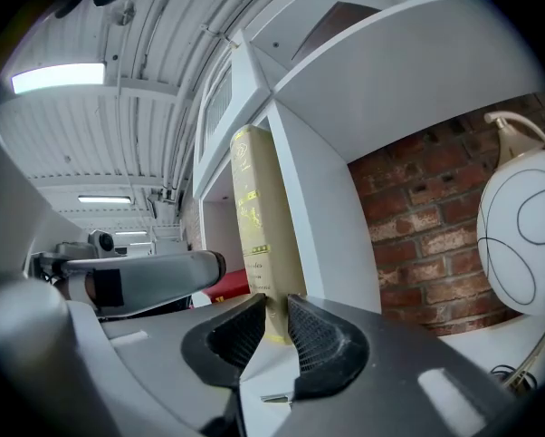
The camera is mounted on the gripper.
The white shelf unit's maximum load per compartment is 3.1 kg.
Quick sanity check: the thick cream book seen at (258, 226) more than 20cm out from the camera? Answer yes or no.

no

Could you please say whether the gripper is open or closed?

Partly open.

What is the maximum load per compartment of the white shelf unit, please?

3.1 kg

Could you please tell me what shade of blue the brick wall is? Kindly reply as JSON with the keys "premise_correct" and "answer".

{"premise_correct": false, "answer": "The brick wall is not blue; it is reddish-brown."}

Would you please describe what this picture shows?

A wrist or hand-held camera view shows dark gripper fingers at the base of a cream-coloured book standing in a white shelf, with a brick wall to the right, a robot arm to the left and a white ceiling with lights above.

